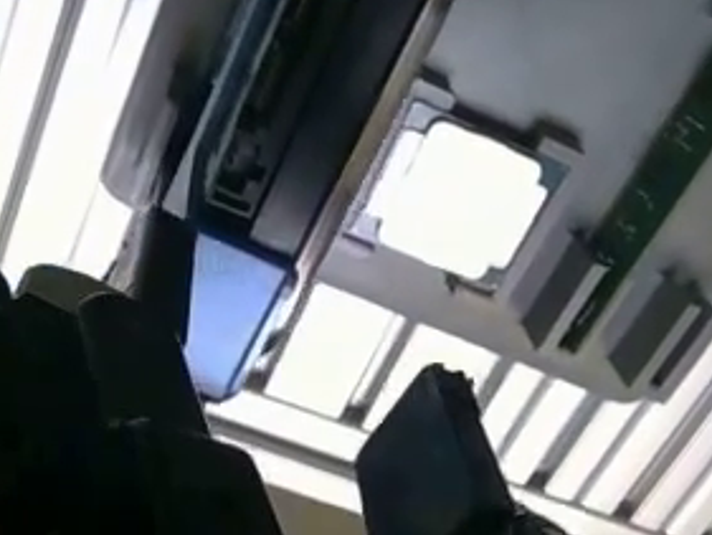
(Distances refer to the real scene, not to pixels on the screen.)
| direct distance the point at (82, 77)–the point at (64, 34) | 1.3 cm. |
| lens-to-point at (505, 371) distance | 36.6 cm. |
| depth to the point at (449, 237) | 31.8 cm. |
